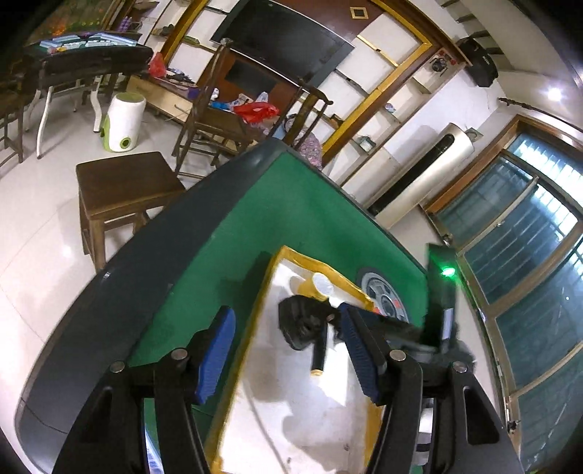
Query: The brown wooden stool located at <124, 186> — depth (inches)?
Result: 20.7 in
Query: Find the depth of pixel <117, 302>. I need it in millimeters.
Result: 158 mm
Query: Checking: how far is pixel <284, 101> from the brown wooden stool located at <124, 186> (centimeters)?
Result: 192.3 cm
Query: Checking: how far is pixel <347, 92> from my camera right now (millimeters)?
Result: 1744 mm
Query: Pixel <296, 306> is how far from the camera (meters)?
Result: 0.266 m
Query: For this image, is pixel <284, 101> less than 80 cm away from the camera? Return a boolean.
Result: false
